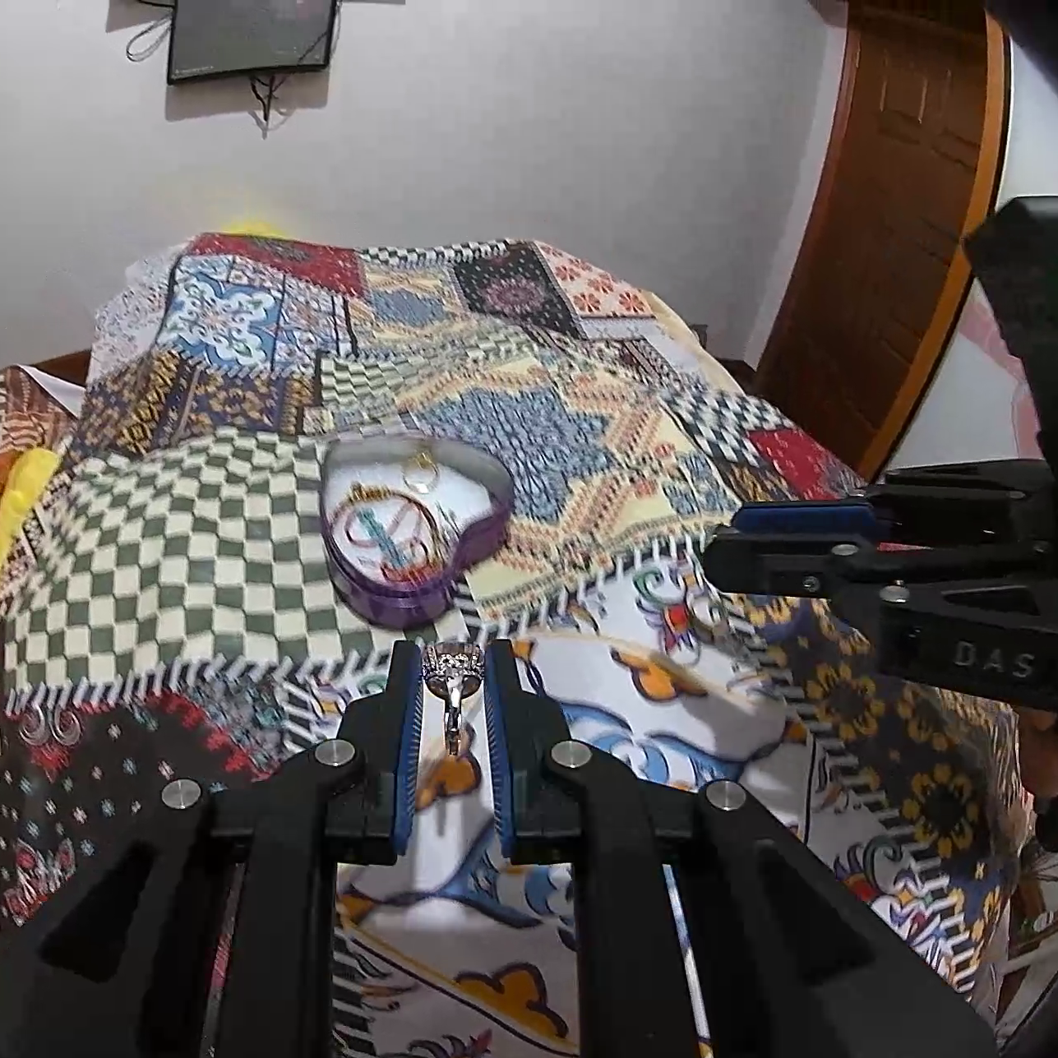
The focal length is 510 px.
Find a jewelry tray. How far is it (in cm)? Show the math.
Position in the image: (452, 506)
Edges: (323, 532), (505, 532)
Apparent size = 505 - 323 = 182 px
Real size ≈ 9.0 cm
Depth = focal length * real size / apparent size = 510 * 9.0 / 182 = 25.2 cm
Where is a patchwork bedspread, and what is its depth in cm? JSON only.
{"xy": [164, 629], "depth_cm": 20.4}
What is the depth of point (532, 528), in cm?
27.5
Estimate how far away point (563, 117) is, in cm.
109.3
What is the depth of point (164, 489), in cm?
25.7
